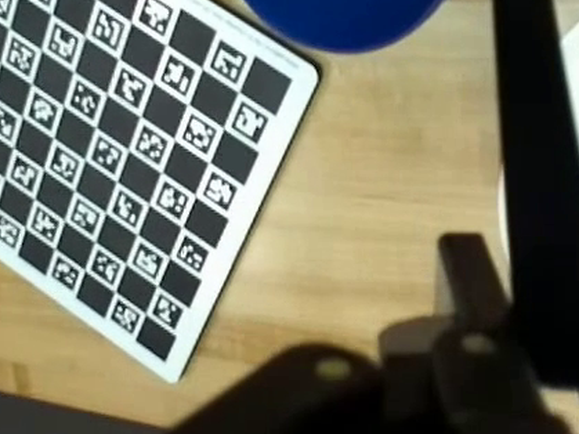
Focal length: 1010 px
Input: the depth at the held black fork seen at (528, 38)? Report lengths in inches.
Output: roughly 6.6 inches
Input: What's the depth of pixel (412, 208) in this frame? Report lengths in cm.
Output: roughly 43.0 centimeters
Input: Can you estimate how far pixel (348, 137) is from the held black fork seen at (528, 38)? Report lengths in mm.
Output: roughly 266 millimeters
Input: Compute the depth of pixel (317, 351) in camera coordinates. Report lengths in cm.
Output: roughly 12.2 centimeters
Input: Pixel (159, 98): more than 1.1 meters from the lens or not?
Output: no
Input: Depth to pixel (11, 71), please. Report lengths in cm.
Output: roughly 50.7 centimeters
